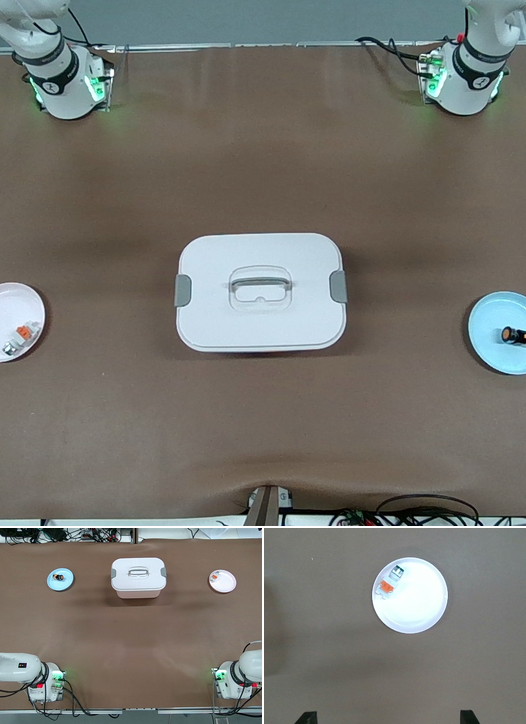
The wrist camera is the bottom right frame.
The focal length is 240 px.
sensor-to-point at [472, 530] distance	57.5 centimetres
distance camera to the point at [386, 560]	59.7 centimetres
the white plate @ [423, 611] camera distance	60.4 centimetres
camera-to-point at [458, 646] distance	61.5 centimetres
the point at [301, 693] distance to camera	65.8 centimetres
